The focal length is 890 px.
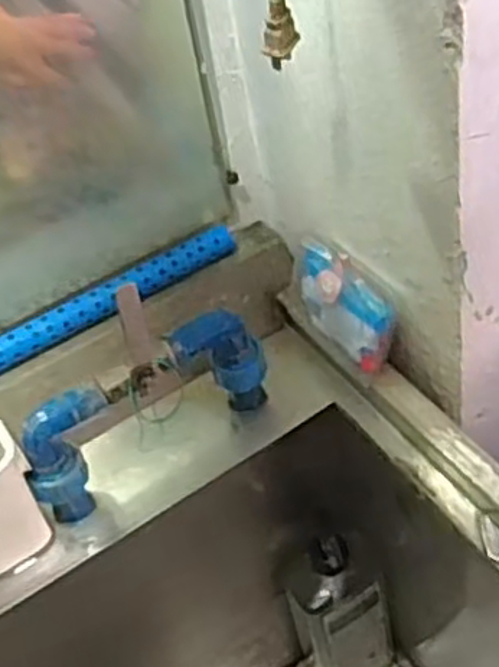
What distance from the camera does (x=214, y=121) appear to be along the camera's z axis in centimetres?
73.2

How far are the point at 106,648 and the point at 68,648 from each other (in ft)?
0.125

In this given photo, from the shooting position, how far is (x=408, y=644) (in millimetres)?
934

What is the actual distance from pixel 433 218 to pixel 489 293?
0.294 feet

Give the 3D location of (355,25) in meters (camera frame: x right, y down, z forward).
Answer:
(0.068, -0.198, 0.564)

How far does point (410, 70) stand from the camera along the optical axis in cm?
53.3

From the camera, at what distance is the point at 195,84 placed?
70.4 cm

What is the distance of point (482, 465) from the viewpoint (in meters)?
0.641

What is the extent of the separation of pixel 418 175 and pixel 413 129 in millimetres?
34

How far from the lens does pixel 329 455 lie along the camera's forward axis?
2.585 ft

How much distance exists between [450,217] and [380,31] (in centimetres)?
12.8

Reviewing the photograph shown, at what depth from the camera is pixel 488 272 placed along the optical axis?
63.2cm

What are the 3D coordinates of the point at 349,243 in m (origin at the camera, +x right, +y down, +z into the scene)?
(0.084, -0.075, 0.736)

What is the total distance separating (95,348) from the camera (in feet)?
2.492

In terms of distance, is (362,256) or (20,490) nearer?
(20,490)

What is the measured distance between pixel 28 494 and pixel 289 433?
21.6 centimetres

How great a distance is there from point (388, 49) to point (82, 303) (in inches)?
13.21

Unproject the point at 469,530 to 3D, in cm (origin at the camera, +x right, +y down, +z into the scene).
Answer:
(16.3, 14.5, 65.0)

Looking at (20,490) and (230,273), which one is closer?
(20,490)

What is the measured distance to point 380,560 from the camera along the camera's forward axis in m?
0.866
